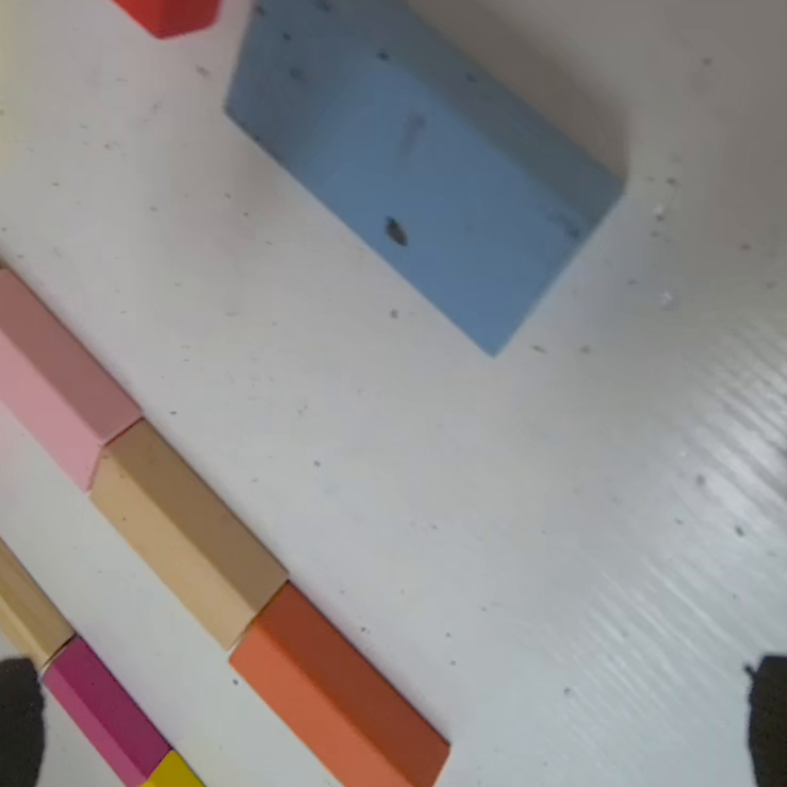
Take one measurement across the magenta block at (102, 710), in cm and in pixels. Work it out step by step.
Real size ≈ 5.9 cm
Edges: (57, 655), (152, 771)
Size in the image = √((152 − 57)² + (771 − 655)²) = 150 px
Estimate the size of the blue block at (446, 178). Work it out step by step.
Real size ≈ 6.0 cm
Edges: (251, 18), (559, 271)
Size in the image = √((559 − 251)² + (271 − 18)²) = 399 px
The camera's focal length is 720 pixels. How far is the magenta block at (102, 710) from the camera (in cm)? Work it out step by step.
Distance = focal length × real size / size in the image = 720 × 5.9 / 150 = 28.3 cm
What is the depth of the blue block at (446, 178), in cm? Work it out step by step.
Distance = focal length × real size / size in the image = 720 × 6.0 / 399 = 10.8 cm
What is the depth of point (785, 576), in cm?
11.8
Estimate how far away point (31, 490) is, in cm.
27.3
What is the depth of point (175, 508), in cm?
19.6
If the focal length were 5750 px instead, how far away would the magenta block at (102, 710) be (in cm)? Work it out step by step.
Distance = focal length × real size / size in the image = 5750 × 5.9 / 150 = 226.2 cm
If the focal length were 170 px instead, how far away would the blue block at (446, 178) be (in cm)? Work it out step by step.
Distance = focal length × real size / size in the image = 170 × 6.0 / 399 = 2.6 cm
